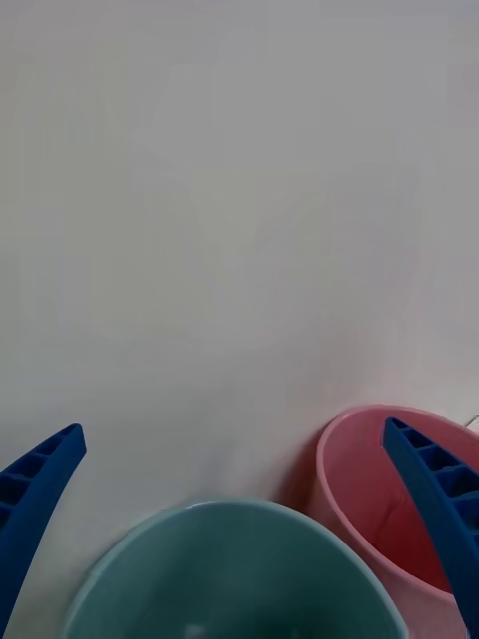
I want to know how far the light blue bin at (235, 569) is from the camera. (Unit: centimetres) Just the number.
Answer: 25.5
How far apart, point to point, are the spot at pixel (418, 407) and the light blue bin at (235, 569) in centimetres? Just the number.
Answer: 27.9
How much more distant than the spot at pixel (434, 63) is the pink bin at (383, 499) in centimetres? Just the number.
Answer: 13.5
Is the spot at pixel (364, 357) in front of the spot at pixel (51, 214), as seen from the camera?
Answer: no
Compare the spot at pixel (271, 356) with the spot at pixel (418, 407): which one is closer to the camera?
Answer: spot at pixel (271, 356)
